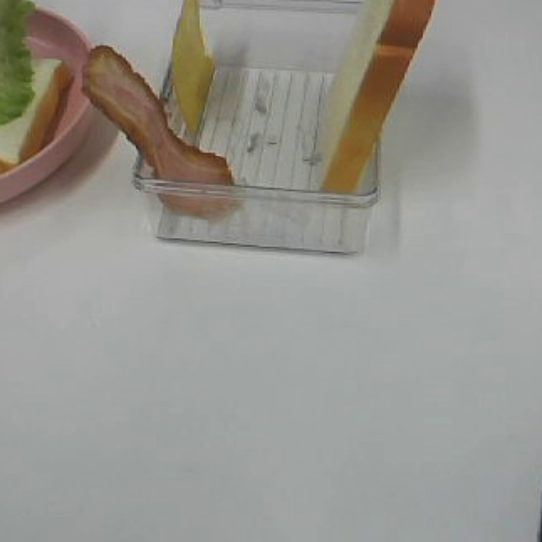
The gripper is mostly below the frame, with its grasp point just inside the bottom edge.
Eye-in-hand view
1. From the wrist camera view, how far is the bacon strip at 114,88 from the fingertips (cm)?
35.3 centimetres
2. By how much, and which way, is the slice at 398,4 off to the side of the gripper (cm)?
Right: 8.4 centimetres
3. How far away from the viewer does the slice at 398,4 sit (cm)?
40.3 centimetres
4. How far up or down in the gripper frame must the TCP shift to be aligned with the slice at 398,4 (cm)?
Up: 5.9 centimetres
